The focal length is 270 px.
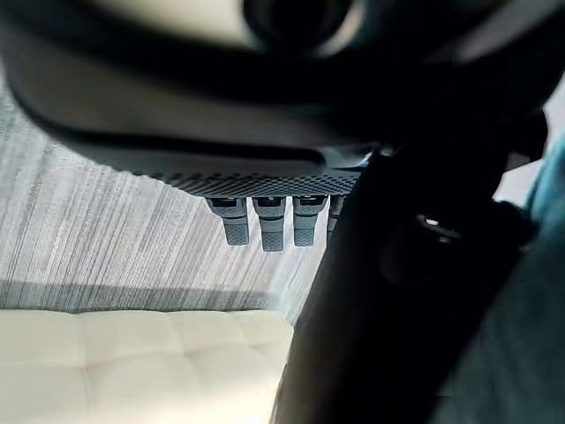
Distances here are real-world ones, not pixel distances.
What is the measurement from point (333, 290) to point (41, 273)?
0.669 metres

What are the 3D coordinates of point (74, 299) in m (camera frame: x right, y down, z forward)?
(-0.464, 0.162, 0.563)

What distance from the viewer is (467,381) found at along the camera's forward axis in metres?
0.054

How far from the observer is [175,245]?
650 mm

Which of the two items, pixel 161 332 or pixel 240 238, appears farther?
pixel 161 332

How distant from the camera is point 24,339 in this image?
455 mm

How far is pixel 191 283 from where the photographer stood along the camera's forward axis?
2.342 ft

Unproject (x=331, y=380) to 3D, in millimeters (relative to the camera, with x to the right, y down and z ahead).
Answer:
(9, 40, 69)

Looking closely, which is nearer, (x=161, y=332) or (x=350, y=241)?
(x=350, y=241)

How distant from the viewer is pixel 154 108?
0.050 m

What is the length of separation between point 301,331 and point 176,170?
0.189 feet

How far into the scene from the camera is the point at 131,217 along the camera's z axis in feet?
1.885

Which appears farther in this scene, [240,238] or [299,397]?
[240,238]

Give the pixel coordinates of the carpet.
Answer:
(105,257)

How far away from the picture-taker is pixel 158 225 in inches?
24.01

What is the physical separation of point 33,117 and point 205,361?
27.47 inches

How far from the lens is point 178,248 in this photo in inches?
25.94

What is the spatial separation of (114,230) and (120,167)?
0.601 meters
